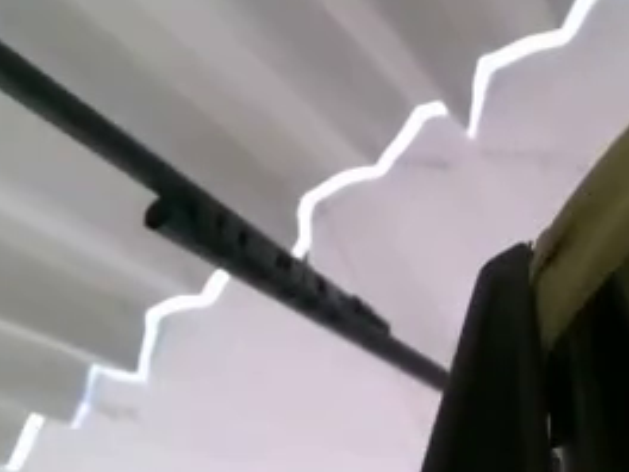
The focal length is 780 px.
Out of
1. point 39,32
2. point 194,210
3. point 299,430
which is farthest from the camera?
point 299,430

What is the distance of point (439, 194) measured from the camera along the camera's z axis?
1342 mm

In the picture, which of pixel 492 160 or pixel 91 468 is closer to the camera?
pixel 492 160

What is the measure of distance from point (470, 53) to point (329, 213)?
38.3 cm

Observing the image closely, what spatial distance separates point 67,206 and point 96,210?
0.144 ft

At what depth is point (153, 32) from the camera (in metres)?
1.163

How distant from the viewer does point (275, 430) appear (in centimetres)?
133.0

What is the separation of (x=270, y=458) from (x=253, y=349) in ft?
0.682

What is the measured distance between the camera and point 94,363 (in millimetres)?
1544

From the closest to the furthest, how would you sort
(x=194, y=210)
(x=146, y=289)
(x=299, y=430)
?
1. (x=194, y=210)
2. (x=299, y=430)
3. (x=146, y=289)

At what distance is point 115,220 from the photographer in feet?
4.444

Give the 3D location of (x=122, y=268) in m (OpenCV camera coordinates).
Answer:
(-0.326, 0.060, 1.454)

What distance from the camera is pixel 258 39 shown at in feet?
3.969

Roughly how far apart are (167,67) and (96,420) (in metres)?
0.732

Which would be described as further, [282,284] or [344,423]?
[344,423]

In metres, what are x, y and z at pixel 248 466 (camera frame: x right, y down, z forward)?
(-0.106, 0.389, 1.331)

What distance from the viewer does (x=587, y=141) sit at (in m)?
1.223

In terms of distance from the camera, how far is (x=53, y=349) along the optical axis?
1.474 m

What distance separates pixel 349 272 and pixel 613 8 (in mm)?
653

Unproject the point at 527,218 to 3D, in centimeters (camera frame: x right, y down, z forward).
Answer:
(34.4, -3.0, 122.2)

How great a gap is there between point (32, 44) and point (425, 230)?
0.633 meters

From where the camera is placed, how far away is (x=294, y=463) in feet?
4.201

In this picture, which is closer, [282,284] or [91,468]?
[282,284]
